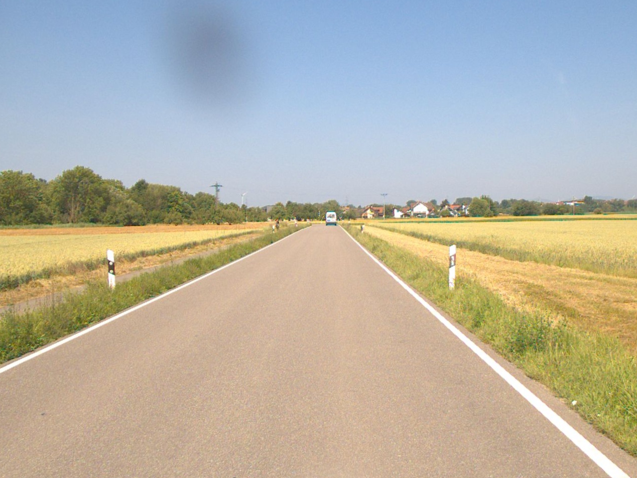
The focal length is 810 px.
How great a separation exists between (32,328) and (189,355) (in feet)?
8.60

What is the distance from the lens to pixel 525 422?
626 cm

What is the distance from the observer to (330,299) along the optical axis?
15.6 metres

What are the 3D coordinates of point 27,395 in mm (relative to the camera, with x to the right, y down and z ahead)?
(-2726, 1395, 7777)

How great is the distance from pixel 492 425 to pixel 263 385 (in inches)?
93.7

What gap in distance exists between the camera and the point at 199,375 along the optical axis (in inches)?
327

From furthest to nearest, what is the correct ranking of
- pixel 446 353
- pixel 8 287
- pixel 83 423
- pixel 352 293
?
pixel 8 287, pixel 352 293, pixel 446 353, pixel 83 423

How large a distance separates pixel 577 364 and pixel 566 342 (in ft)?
3.17

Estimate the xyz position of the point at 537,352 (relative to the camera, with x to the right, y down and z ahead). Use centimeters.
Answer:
(235, 116, 863)

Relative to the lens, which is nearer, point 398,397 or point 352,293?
point 398,397

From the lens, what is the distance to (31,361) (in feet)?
32.5

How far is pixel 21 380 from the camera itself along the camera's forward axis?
8.59 m

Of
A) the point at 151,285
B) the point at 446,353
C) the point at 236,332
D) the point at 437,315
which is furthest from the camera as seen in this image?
the point at 151,285

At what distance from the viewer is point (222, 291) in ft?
60.8

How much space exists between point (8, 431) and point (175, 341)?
4520 mm

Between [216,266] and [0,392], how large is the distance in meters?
20.2

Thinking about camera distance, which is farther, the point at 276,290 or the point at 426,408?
the point at 276,290

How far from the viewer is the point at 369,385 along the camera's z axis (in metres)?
7.59

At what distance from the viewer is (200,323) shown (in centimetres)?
1272

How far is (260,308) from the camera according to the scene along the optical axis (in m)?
14.4

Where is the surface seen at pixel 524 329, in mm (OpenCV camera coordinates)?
(2327, 979, 9095)

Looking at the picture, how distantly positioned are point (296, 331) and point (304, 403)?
4.35 m
